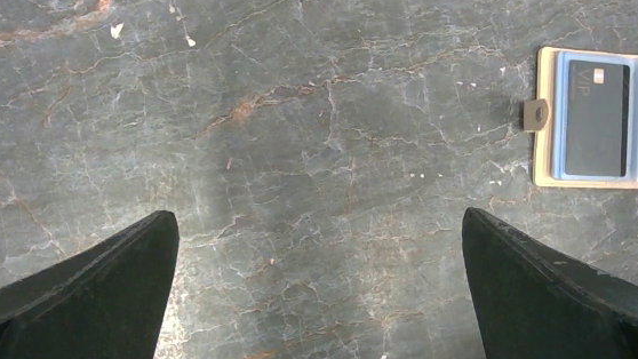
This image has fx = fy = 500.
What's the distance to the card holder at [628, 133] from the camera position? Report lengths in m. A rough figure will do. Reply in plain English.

Relative to the camera, the card holder at [628, 133] sits at a depth of 0.38 m.

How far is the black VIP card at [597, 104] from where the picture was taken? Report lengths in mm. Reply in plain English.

In camera coordinates, the black VIP card at [597, 104] has a depth of 371 mm.

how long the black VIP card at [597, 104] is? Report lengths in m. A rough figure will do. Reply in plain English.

In real life, the black VIP card at [597, 104] is about 0.09 m long.

